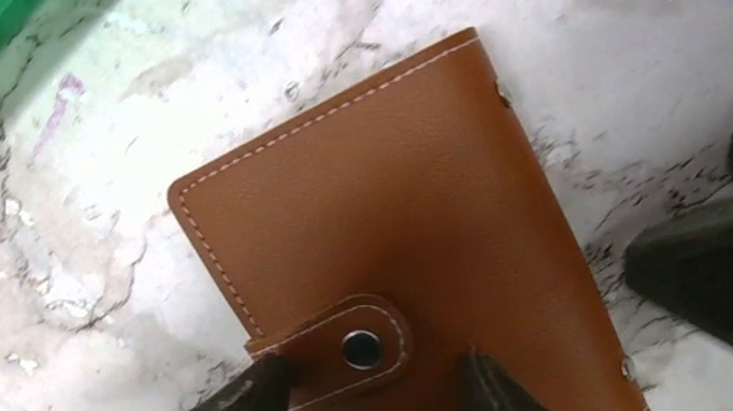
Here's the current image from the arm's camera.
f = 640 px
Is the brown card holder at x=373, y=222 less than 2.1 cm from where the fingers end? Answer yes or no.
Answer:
no
